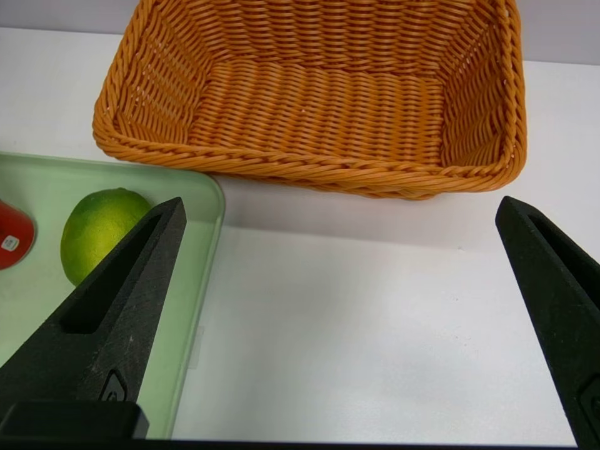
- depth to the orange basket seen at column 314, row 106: 37.5 centimetres
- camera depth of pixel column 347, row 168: 25.7 centimetres
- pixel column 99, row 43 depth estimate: 44.1 centimetres
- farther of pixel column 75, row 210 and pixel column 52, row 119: Pixel column 52, row 119
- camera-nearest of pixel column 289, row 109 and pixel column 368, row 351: Pixel column 368, row 351
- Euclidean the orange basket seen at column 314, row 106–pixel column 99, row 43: 25.6 centimetres
